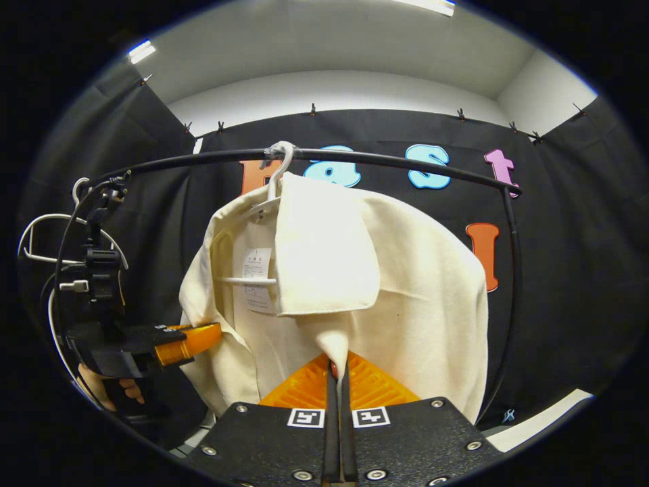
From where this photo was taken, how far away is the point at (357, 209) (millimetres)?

178 mm.

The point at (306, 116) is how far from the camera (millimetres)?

1064 mm.

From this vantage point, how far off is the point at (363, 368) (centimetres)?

10.8 cm.

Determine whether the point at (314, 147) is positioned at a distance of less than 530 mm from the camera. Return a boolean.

False

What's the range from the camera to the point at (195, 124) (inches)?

47.6 in.

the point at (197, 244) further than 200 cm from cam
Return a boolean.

False

